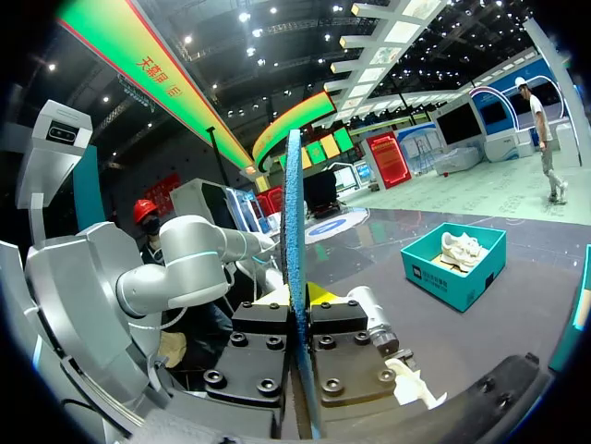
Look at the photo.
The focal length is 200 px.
What's the range from the camera to the surface at (438, 328)? Give it in metres. Number only.
0.39
Camera-to-surface at (431, 203) range? Give it in metres. Number only.
3.70
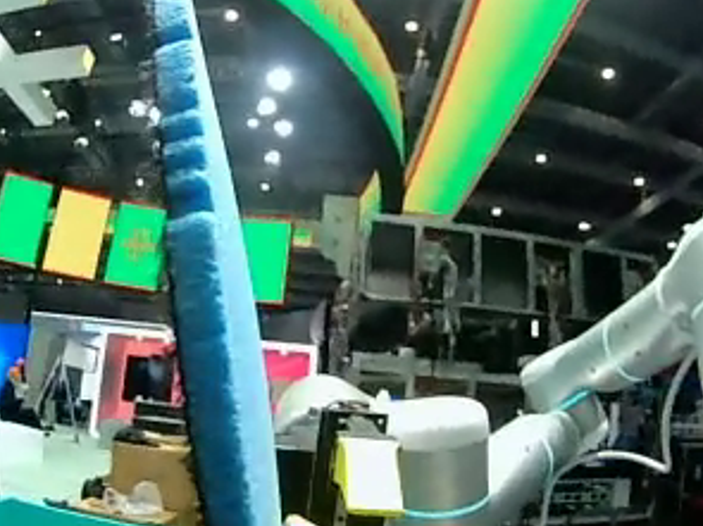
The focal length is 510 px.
What's the range from the camera to the surface at (618, 241)? Give it in metres. Number only.
6.50
Camera-to-surface at (94, 44) range? Give it in metres. Number only.
5.02
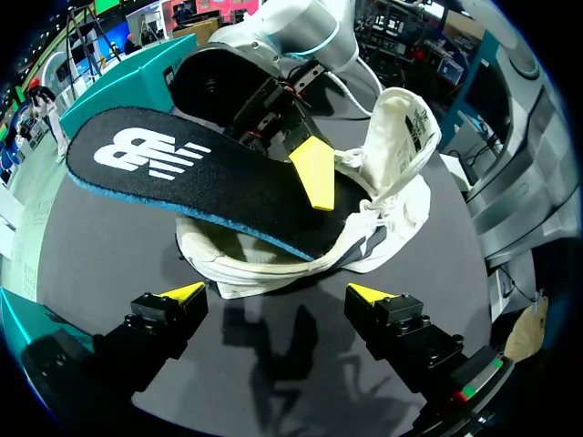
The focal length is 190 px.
What's the range from the camera to the surface at (444, 235)? Give it in metres. Number only.
0.23
Camera-to-surface at (242, 368) range? Give it in metres. Number only.
0.15
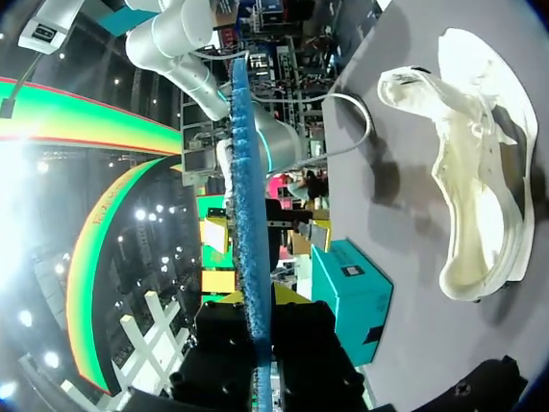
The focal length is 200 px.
What's the range from the camera to the surface at (394, 181)? Give it in metres. Number only.
0.39
Camera-to-surface at (123, 113) range? Give it in metres. Number only.
3.29
